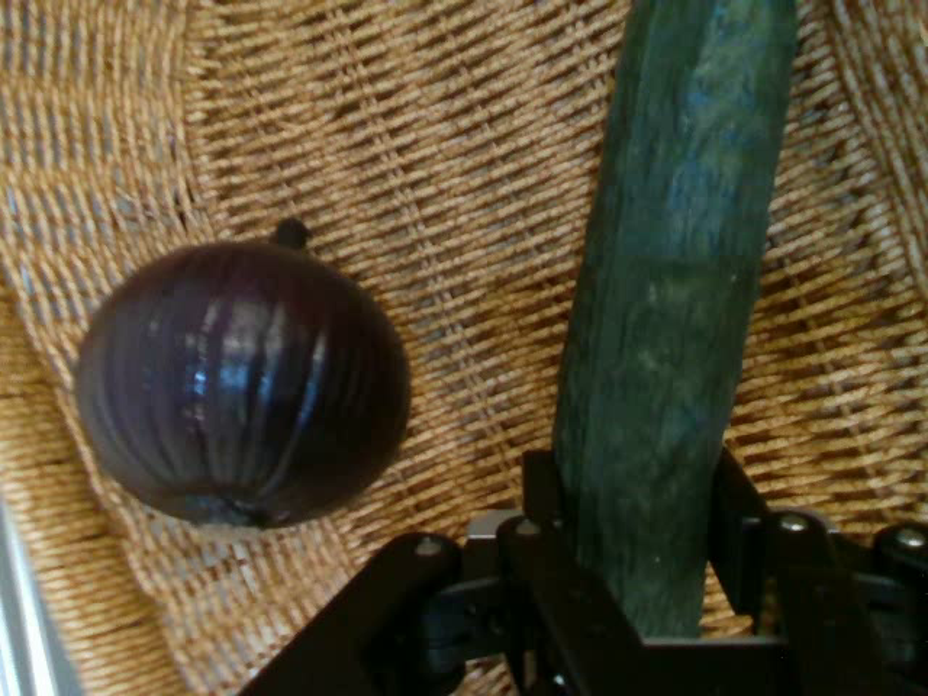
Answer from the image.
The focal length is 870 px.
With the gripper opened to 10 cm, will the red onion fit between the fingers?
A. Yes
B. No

A.

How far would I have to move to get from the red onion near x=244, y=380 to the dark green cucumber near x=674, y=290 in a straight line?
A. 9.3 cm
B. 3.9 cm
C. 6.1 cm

A.

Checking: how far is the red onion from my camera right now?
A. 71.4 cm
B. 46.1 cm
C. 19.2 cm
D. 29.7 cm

C.

